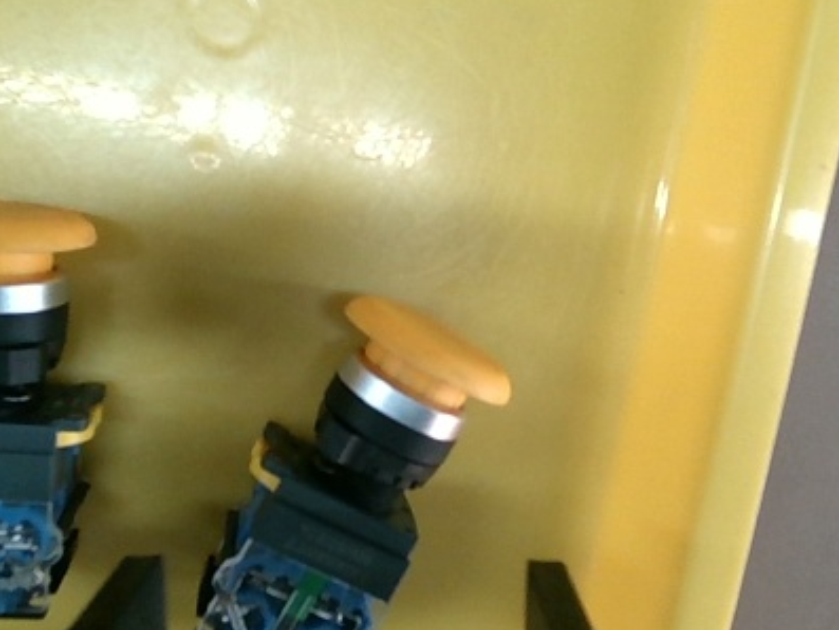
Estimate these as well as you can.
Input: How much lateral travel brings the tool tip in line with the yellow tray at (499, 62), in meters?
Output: right 0.033 m
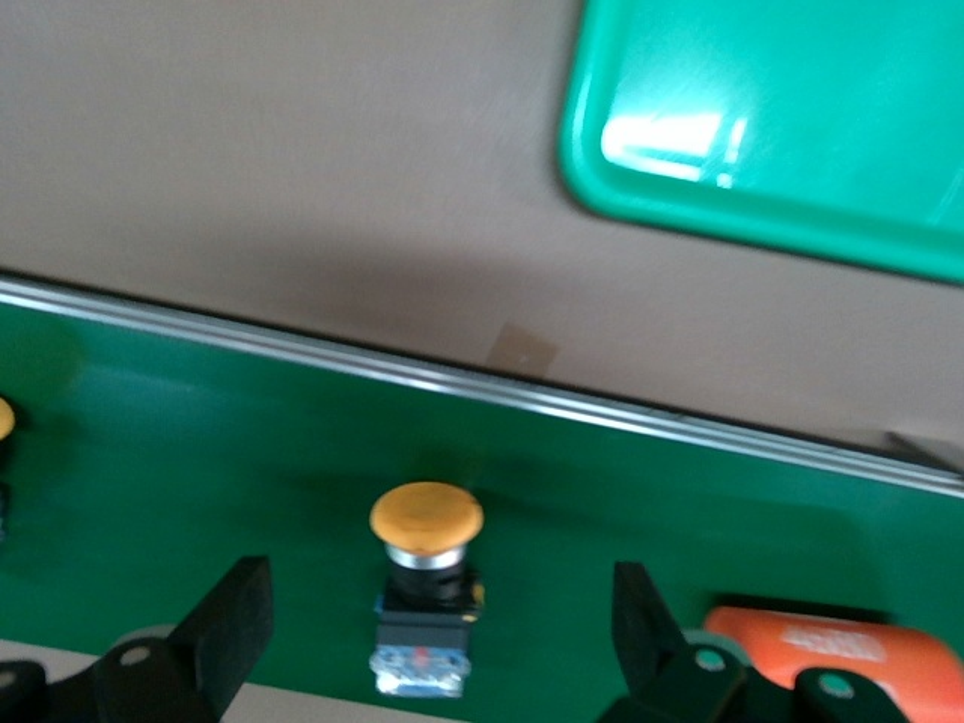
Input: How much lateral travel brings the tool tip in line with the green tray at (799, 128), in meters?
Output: right 0.149 m
